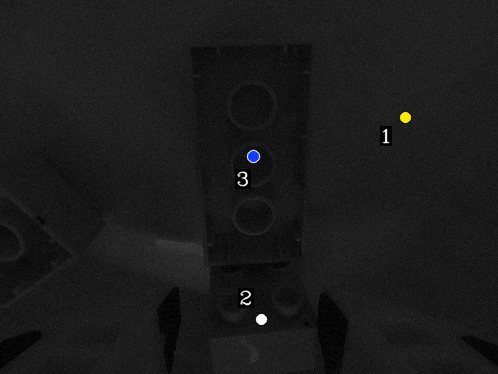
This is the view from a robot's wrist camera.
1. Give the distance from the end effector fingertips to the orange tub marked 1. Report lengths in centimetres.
7.5
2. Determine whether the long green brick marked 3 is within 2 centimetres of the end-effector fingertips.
No
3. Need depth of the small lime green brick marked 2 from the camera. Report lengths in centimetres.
8.7
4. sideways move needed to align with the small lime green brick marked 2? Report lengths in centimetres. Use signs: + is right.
0.3
